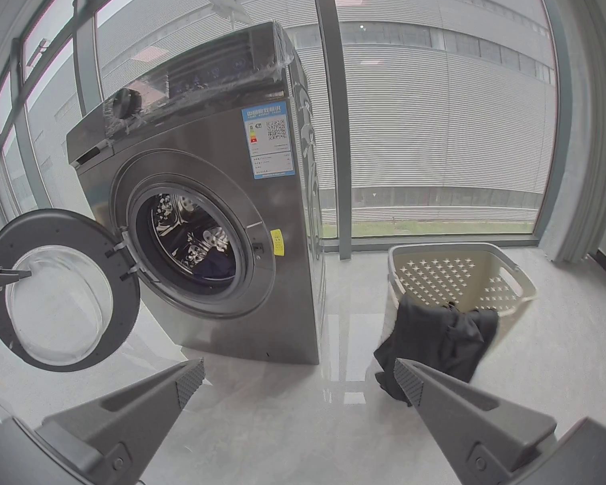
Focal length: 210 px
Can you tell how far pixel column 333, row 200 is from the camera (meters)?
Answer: About 1.066 m.
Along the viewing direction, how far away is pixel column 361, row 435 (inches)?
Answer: About 16.2 in.
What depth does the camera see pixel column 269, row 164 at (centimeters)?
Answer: About 31.1 cm.
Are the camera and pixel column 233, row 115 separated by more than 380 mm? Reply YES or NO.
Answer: NO.
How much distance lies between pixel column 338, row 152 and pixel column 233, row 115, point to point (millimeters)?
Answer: About 681 mm.
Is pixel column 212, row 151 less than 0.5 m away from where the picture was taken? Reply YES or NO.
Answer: YES.
